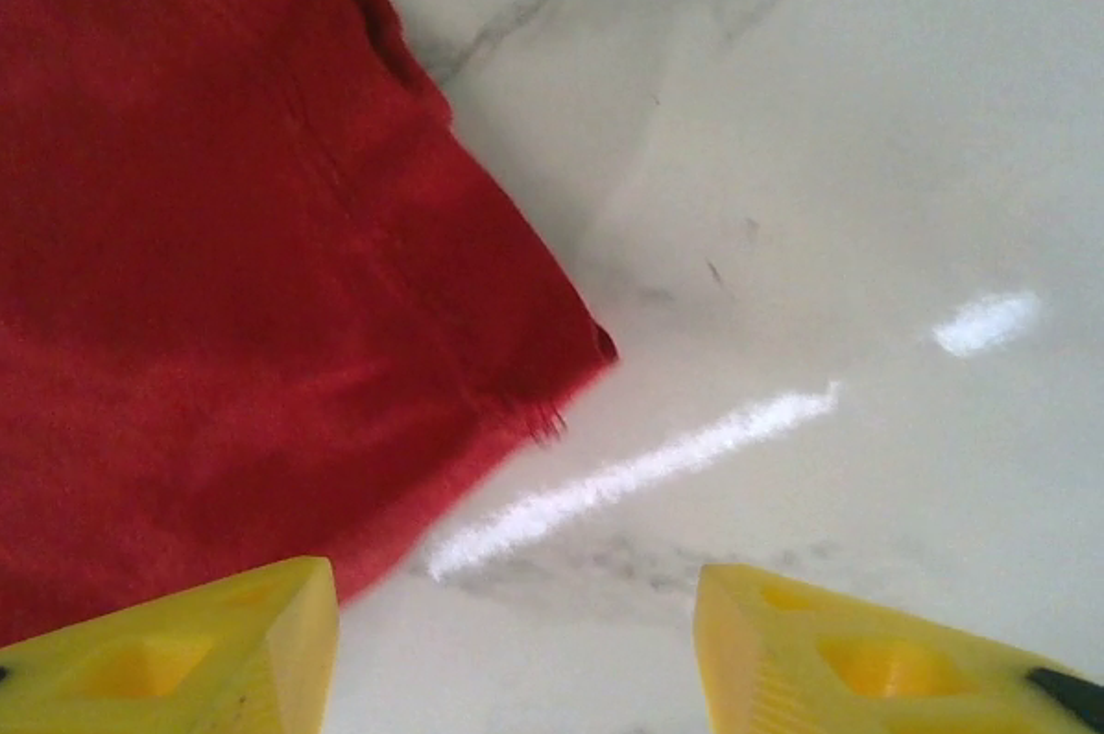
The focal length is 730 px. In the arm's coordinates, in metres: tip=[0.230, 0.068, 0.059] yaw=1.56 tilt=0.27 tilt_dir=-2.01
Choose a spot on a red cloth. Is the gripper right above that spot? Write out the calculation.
Red cloth: pixel (244, 321)
Going straight down, the gripper lands at: (583, 428)
Offset right in the image ≈ -0.067 m
Offset up in the image ≈ 0.017 m
Image right, in the arm's axes = (cos(yaw), sin(yaw)) = (cos(1.56), sin(1.56)) = (0.011, 1.000)
Image up, in the arm's axes = (-sin(yaw), cos(yaw)) = (-1.000, 0.011)
Move = offset right · image right + offset up · image up = -0.067 · (0.011, 1.000) + 0.017 · (-1.000, 0.011) = (-0.018, -0.067) m
New position = tip + move = (0.230, 0.068) + (-0.018, -0.067) = (0.212, 0.001) m
Length of the move = √((-0.018)² + (-0.067)²) = 0.069 m
Lined up (within 0.02 m)? 0.069 ≥ 0.02, so no
